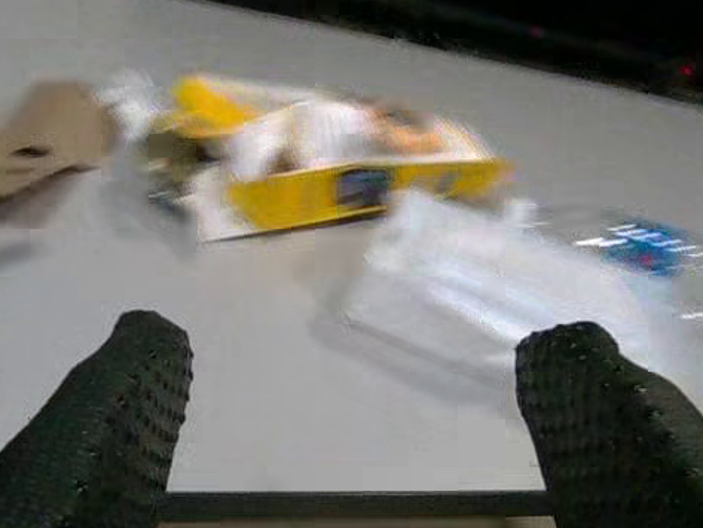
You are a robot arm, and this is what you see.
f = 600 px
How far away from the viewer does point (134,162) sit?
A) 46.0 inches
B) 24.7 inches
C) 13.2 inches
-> C
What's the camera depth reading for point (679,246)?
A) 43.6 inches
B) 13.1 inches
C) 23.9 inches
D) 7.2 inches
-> B
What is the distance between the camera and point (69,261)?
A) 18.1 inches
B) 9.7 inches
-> B
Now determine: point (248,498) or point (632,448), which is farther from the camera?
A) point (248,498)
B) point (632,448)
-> A
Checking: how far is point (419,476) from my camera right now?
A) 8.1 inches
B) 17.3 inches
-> A
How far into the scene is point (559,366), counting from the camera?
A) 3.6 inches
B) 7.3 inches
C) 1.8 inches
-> A
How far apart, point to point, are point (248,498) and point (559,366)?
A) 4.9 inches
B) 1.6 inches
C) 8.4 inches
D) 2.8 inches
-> A
